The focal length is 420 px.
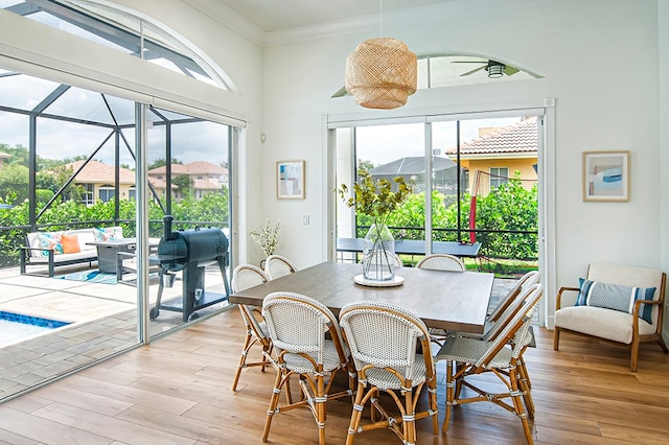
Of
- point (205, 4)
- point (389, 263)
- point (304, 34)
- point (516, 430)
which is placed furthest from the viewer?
point (304, 34)

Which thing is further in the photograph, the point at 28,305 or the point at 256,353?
the point at 256,353

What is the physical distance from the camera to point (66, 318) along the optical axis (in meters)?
3.37

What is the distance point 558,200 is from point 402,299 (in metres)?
2.71

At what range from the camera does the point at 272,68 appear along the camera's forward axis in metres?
5.61

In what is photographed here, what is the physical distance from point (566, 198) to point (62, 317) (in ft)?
15.6

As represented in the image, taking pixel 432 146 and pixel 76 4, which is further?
pixel 432 146

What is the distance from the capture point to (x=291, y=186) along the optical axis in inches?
219

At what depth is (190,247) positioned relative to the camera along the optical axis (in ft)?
14.8

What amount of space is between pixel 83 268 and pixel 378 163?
10.9 feet

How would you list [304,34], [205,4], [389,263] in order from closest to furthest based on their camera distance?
1. [389,263]
2. [205,4]
3. [304,34]

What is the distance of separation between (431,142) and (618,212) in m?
2.01

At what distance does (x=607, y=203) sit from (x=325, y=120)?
3.23m

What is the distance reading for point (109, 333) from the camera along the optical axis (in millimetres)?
3713

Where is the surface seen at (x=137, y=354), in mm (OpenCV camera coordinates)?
(-1722, 1155, 3689)

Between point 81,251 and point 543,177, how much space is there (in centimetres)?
446

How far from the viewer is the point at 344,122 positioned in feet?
17.1

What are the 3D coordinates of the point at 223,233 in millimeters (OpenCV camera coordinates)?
(-1346, 133, 5105)

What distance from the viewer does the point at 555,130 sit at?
4355mm

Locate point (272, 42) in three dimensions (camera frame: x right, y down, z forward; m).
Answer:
(-0.81, -2.35, 5.51)

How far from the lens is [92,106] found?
3445 mm

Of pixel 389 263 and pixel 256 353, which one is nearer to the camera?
pixel 389 263

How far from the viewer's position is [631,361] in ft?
10.9
